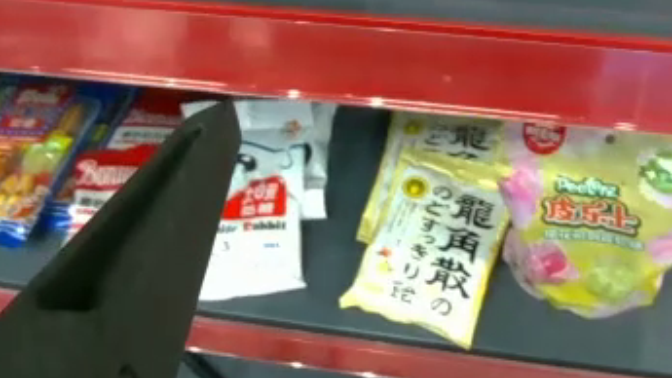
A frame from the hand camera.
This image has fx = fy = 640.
(1) What's the depth to the surface at column 669, row 361?
Solution: It's about 0.550 m away.
(2) Is the surface at column 57, row 63 more remote from the camera than the surface at column 647, row 184?
Solution: no
(3) 0.3 m: is the surface at column 24, row 265 farther than that from the camera?
Solution: yes
(4) Between the surface at column 2, row 371 and the surface at column 474, row 232, how much farther out is the latter?
Solution: 0.552 m behind.
(5) From the camera, how far is the surface at column 604, row 73?
Solution: It's 0.242 m away.
